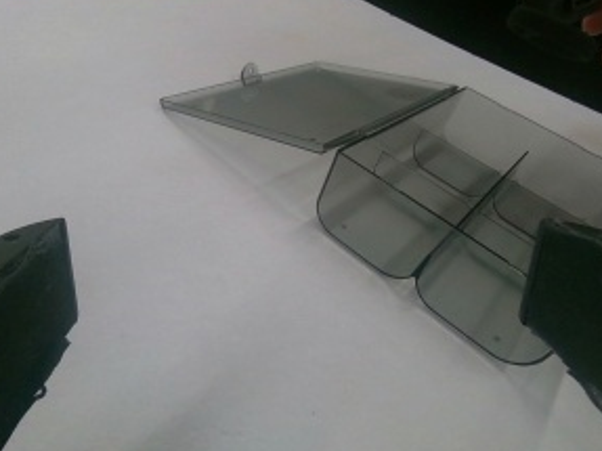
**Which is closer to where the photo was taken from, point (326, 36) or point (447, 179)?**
Closer: point (447, 179)

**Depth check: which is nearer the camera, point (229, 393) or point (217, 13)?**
That's point (229, 393).

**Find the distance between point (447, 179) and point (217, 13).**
The distance is about 11.2 inches.

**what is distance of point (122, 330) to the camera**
It's 6.3 inches away.

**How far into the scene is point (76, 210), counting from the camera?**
I'd estimate 7.7 inches.

